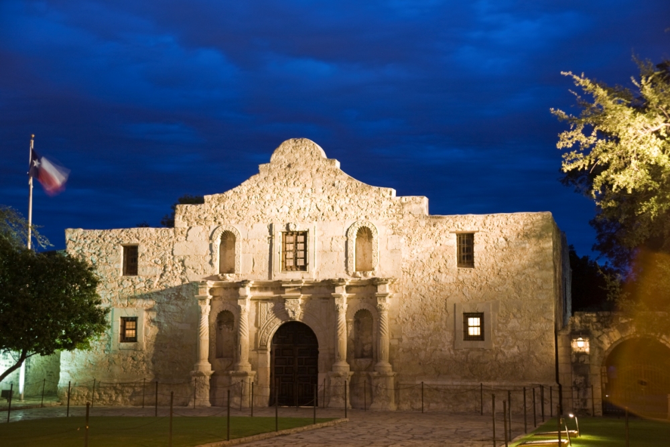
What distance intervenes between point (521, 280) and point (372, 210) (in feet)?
17.5

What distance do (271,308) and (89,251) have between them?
7356 millimetres

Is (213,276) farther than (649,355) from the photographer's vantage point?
No

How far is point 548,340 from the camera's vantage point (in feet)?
83.0

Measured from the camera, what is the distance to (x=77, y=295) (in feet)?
89.9

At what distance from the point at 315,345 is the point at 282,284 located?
2335mm

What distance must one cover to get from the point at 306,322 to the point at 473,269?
579cm

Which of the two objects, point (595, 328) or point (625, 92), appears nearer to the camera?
point (625, 92)

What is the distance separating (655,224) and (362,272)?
10039mm

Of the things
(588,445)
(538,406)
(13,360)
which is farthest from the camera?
(13,360)

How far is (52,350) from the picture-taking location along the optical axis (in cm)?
2680

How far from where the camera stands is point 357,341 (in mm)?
27297

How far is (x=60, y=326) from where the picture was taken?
87.5 ft

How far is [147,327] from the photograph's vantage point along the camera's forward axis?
95.5 feet

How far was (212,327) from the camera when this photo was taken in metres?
28.5

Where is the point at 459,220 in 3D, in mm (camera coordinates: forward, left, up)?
(26703, -4010, 108)

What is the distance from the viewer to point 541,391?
2378cm

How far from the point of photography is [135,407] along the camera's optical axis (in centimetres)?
2794

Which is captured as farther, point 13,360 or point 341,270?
point 13,360

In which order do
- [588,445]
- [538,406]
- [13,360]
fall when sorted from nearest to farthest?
[588,445], [538,406], [13,360]

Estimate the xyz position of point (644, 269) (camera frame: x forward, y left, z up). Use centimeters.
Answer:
(3023, -1126, -168)

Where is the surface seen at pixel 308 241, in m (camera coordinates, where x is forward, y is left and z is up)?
(28.03, 0.89, -0.61)

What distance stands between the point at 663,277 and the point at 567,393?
5801mm
